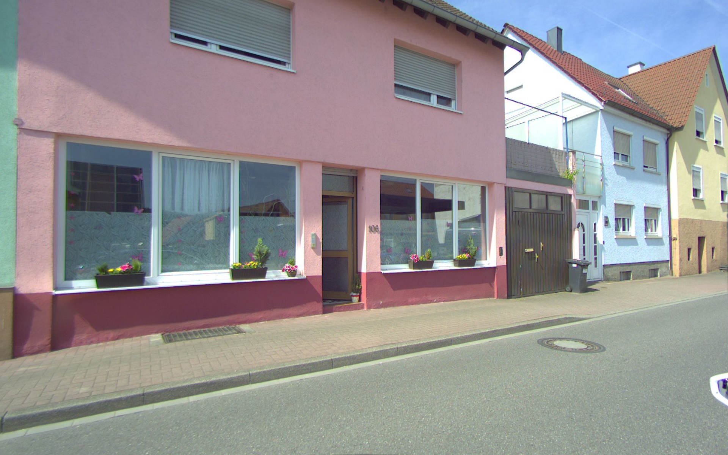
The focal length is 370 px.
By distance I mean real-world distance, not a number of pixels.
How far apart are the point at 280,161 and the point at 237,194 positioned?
0.95 metres

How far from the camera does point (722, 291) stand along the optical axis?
10.9 metres

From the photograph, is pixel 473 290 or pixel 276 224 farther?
pixel 473 290

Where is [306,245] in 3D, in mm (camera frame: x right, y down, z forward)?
(-1089, 263, 6706)

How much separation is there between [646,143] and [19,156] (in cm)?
1952

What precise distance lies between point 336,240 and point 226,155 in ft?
9.02

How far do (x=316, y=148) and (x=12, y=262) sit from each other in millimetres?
4461

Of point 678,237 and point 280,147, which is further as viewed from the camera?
point 678,237

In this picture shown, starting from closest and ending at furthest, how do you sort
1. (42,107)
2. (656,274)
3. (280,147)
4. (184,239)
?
(42,107)
(184,239)
(280,147)
(656,274)

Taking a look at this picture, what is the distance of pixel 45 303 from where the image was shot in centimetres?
470

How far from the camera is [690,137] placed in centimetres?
1734

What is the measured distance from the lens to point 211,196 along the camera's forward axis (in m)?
6.11

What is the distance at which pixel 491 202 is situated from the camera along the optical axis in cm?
949

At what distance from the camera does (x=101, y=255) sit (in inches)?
205

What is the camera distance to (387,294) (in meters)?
7.59

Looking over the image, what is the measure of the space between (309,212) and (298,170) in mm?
761

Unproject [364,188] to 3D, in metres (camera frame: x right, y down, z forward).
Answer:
(-0.04, -0.81, 7.49)

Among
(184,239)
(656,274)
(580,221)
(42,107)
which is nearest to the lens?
(42,107)

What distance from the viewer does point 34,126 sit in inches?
185

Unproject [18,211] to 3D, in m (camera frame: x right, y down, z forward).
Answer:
(-4.30, -0.22, 4.61)

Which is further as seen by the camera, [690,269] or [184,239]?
[690,269]

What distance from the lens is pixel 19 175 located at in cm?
464

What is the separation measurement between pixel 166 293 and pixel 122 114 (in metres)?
2.51
